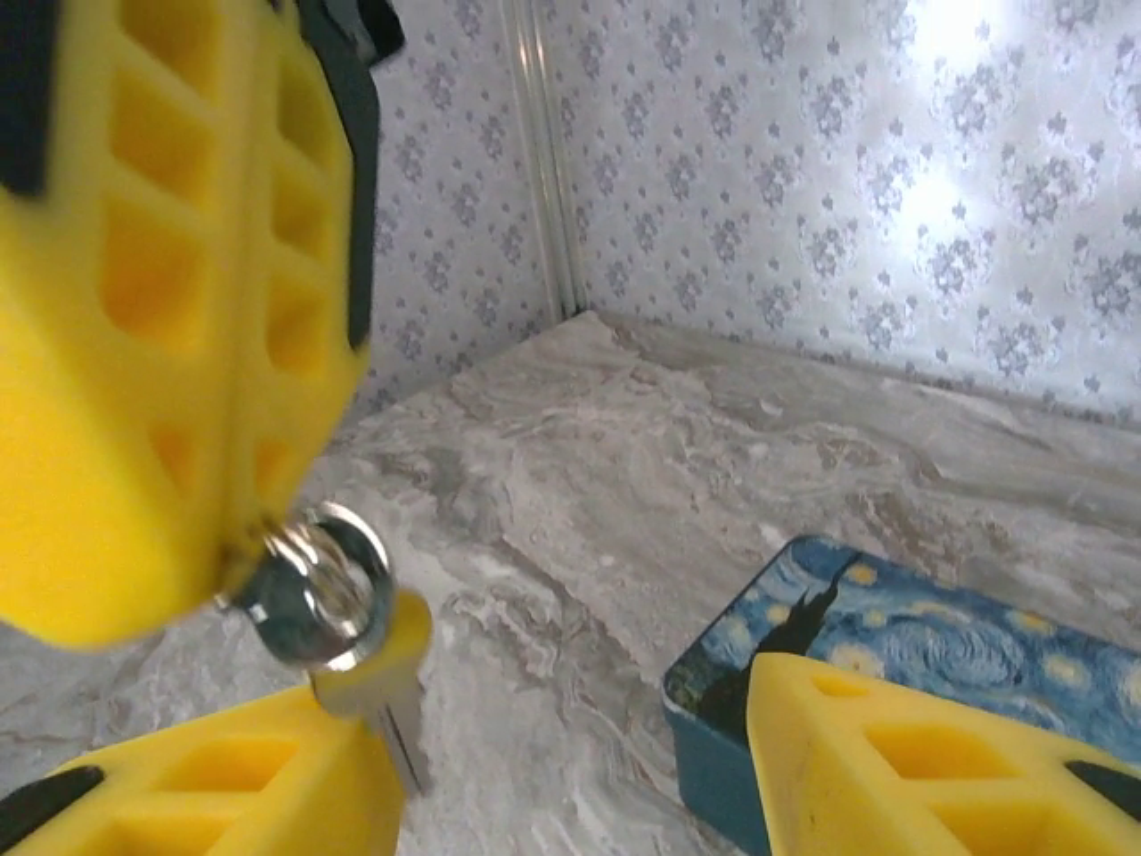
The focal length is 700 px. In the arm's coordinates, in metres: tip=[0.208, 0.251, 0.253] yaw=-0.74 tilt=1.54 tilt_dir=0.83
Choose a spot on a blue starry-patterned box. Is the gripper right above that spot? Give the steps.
Blue starry-patterned box: at (892, 625)
Spot straight below the gripper: below the picture
Offset right in the picture ≈ 0.114 m
Offset up in the picture ≈ 0.160 m
Picture right, in the arm's axes = (cos(yaw), sin(yaw)) = (cos(-0.74), sin(-0.74)) = (0.738, -0.674)
Picture up, in the arm's axes = (-sin(yaw), cos(yaw)) = (0.674, 0.738)
Move = offset right · picture right + offset up · picture up = 0.114 · (0.738, -0.674) + 0.160 · (0.674, 0.738) = (0.192, 0.041) m
Target = tip + move = (0.208, 0.251) + (0.192, 0.041) = (0.400, 0.292) m
Length of the move = √(0.192² + 0.041²) = 0.196 m
Lined up (within 0.02 m)? 0.196 ≥ 0.02, so no
